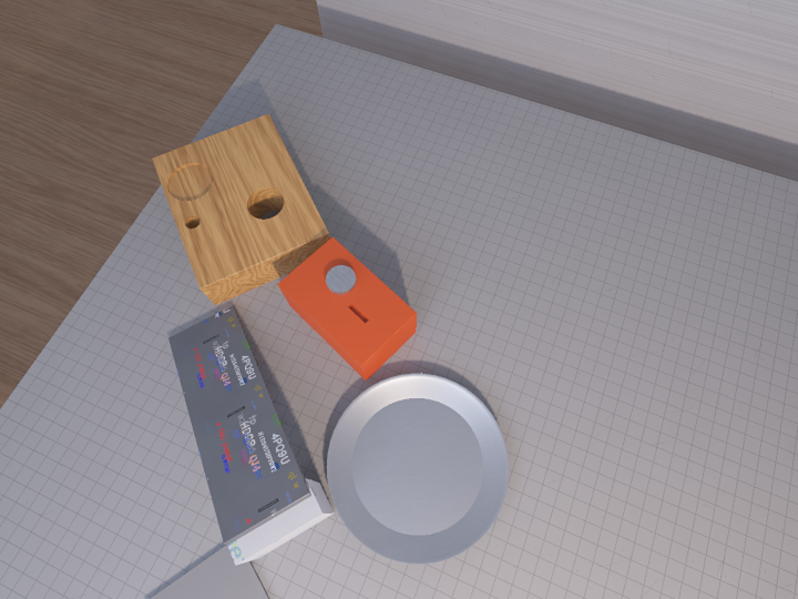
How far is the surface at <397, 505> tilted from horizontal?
About 0°.
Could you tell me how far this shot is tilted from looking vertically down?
About 23°.
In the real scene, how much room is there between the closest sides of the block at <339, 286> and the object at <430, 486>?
About 11 mm.
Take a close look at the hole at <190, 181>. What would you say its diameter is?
About 53 mm.
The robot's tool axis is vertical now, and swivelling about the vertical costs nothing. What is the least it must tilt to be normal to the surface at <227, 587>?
About 0°.
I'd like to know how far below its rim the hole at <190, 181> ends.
About 4 mm.
